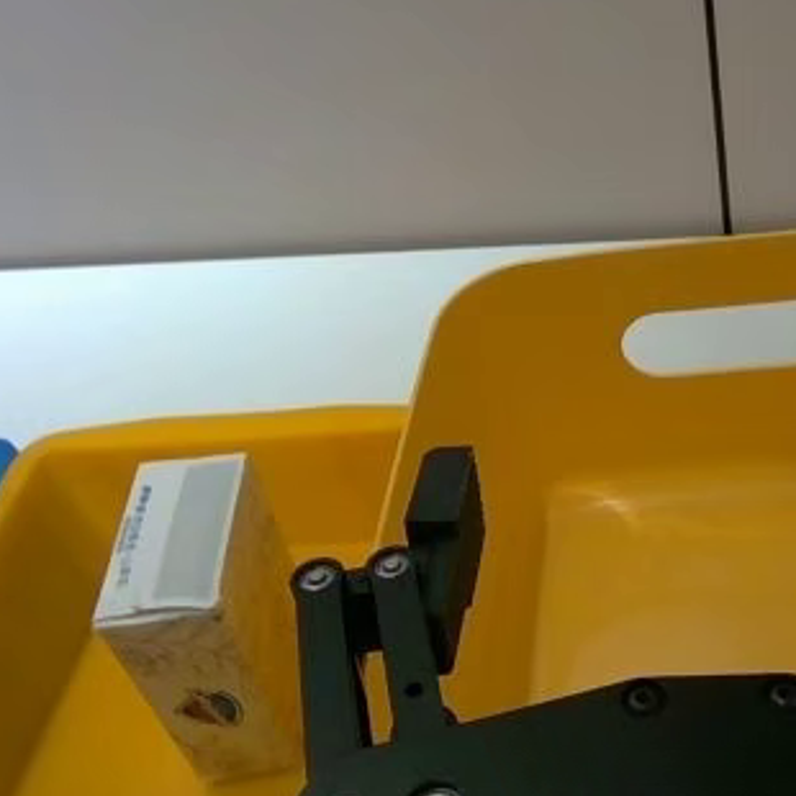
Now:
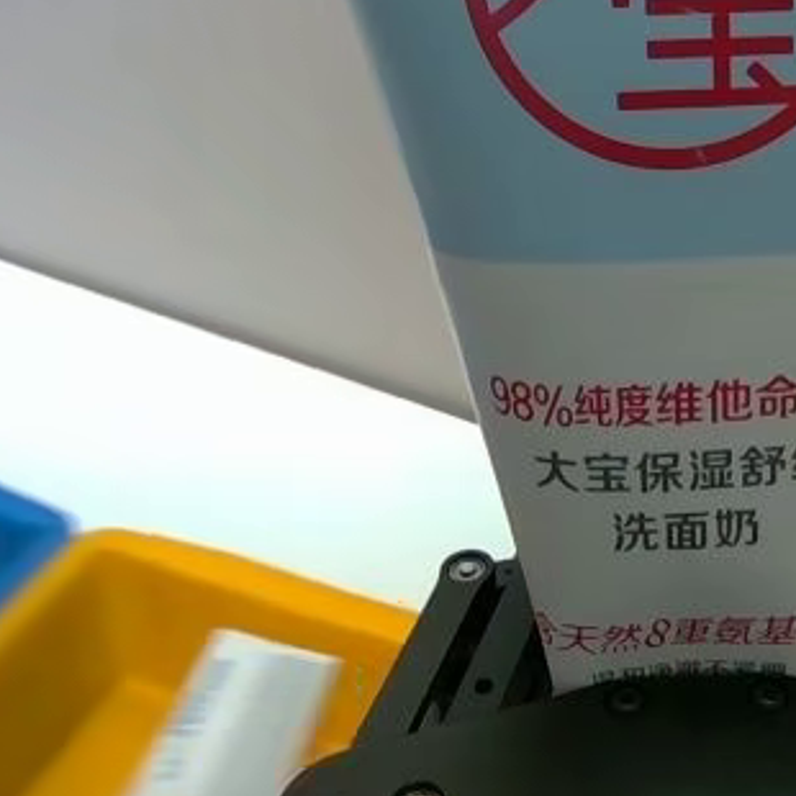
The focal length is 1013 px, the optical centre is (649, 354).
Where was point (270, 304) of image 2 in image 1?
[150, 218]
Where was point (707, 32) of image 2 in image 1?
out of view
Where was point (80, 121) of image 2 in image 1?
out of view
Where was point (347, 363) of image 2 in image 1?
[243, 246]
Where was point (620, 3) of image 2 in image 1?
out of view
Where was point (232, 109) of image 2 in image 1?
[22, 43]
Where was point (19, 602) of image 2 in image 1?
out of view
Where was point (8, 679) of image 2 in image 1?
[7, 579]
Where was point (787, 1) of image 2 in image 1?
out of view
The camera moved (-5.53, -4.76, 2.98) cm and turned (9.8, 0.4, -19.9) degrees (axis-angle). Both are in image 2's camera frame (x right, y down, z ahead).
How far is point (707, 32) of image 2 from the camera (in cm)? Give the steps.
Match in image 1: out of view, so can't triangulate
Depth by eye ≈ 7.9 cm
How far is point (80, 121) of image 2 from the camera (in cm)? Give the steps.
Match in image 1: out of view, so can't triangulate
Depth by eye ≈ 54.4 cm
